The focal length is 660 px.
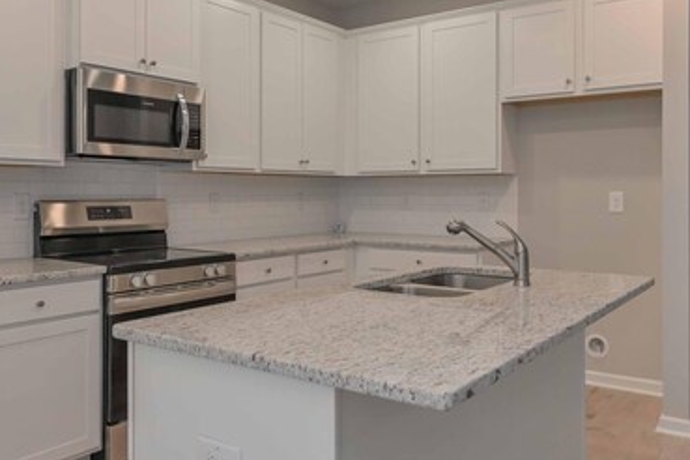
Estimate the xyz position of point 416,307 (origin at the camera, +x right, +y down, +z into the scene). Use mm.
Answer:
(189, 203, 1791)

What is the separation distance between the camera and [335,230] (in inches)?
201

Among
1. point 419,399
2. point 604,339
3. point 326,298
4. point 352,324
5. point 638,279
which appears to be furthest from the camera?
point 604,339

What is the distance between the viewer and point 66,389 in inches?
108

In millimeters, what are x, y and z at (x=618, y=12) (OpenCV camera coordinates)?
(1513, -1210, 3579)

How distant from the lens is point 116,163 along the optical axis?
11.4ft

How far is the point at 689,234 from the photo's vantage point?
10.7ft

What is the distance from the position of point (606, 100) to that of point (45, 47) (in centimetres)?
314

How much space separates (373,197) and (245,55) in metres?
1.58

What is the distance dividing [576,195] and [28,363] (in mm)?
3202

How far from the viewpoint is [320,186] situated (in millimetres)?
5028

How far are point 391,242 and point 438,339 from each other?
2790 millimetres

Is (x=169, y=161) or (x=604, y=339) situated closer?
(x=169, y=161)

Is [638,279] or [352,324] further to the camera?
[638,279]

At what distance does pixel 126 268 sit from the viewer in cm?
288

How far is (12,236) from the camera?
3.05 m

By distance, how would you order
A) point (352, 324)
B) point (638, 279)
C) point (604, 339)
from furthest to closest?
point (604, 339)
point (638, 279)
point (352, 324)

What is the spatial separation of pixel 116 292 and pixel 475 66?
2558 mm

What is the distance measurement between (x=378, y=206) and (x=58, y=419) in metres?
2.79

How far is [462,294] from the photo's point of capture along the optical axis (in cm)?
223

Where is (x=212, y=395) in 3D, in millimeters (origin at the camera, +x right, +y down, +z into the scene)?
(-286, 352, 1457)

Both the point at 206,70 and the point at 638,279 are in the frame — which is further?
the point at 206,70

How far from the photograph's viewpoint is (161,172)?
12.3ft
